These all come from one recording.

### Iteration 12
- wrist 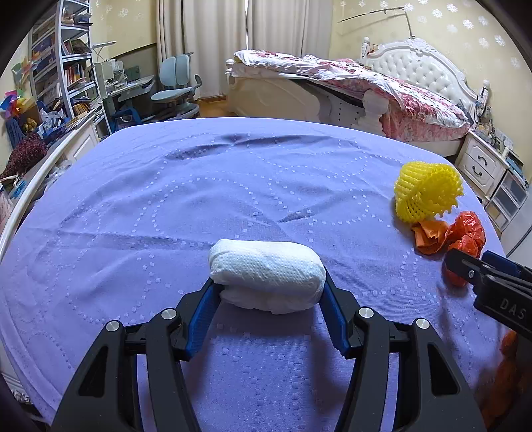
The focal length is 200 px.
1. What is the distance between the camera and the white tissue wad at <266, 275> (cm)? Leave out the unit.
9.5

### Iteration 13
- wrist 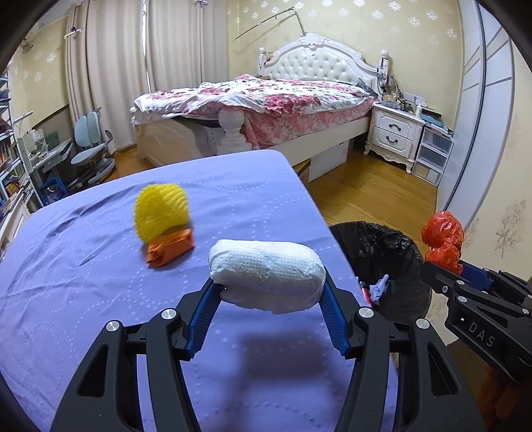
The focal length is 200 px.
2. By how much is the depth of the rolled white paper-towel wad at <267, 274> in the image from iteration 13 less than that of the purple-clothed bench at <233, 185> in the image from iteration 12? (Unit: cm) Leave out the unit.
10.8
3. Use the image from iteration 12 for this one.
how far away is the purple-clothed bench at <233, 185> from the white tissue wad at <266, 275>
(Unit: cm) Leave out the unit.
12.7
